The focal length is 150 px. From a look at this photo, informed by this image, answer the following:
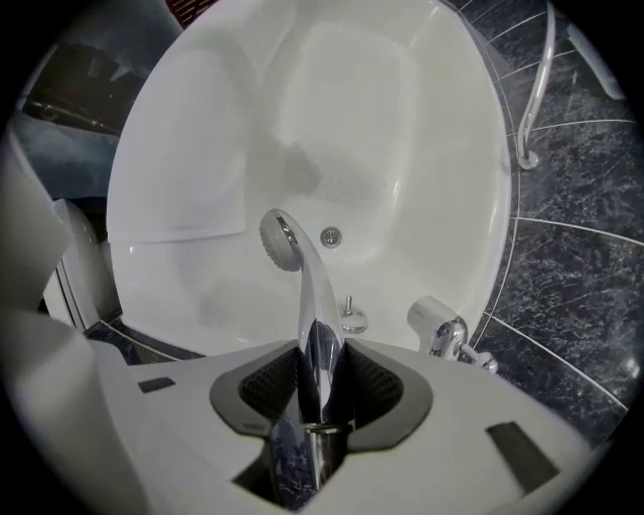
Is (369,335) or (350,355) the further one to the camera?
(369,335)

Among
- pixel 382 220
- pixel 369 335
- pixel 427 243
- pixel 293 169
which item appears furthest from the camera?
pixel 382 220

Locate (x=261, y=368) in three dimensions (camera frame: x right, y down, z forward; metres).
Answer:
(-0.031, 0.052, 0.062)

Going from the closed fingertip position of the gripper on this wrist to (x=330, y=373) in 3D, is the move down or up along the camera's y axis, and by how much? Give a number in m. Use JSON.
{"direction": "down", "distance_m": 0.019}

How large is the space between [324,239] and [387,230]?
20.7 centimetres

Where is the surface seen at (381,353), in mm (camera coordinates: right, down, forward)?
(32, 52, 75)

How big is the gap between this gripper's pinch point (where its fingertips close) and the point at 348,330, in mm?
159

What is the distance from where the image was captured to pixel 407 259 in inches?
14.87

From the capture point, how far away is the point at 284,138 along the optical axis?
373 mm

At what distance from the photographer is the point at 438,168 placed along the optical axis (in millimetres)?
301

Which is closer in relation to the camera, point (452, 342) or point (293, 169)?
point (452, 342)

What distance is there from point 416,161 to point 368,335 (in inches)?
18.57

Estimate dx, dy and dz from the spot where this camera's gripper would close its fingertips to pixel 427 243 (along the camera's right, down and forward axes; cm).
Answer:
(26.2, -9.6, 22.8)

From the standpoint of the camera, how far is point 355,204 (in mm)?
468

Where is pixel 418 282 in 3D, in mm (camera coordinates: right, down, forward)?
(221, 49, 324)

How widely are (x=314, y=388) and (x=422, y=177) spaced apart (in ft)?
1.621

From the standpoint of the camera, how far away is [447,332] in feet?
0.328

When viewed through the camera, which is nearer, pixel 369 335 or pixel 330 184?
pixel 369 335

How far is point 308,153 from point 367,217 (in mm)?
275

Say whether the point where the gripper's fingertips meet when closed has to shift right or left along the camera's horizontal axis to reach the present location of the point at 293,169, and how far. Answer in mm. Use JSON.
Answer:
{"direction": "left", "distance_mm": 88}

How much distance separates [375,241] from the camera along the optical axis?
47.9cm

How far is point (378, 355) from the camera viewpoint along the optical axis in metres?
0.073

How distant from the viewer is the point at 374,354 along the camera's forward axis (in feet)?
0.244

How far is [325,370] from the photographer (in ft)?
0.277

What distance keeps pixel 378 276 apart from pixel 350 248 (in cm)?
14.6

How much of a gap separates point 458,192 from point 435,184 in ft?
0.218

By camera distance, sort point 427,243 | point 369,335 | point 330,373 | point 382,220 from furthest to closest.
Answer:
point 382,220, point 427,243, point 369,335, point 330,373
